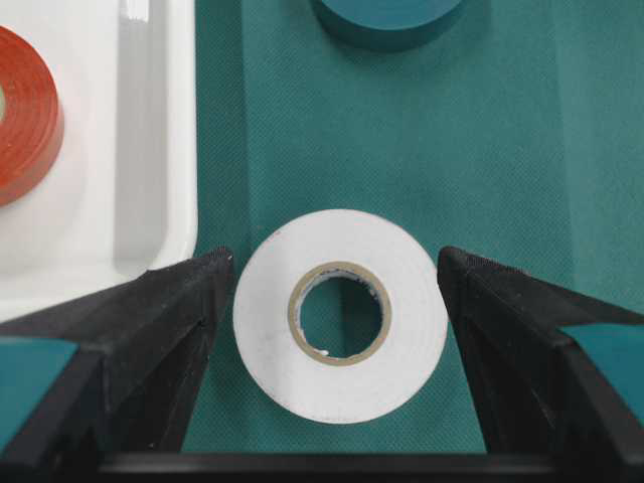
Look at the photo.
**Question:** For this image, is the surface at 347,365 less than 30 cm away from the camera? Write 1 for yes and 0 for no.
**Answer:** 1

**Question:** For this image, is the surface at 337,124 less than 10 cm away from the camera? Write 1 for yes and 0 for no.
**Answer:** 0

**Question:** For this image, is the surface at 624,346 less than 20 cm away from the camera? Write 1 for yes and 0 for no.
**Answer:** 1

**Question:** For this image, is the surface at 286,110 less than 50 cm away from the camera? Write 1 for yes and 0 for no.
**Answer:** 1

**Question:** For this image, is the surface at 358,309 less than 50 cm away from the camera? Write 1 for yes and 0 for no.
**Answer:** 1

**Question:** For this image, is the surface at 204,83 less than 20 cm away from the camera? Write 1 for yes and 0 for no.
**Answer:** 0

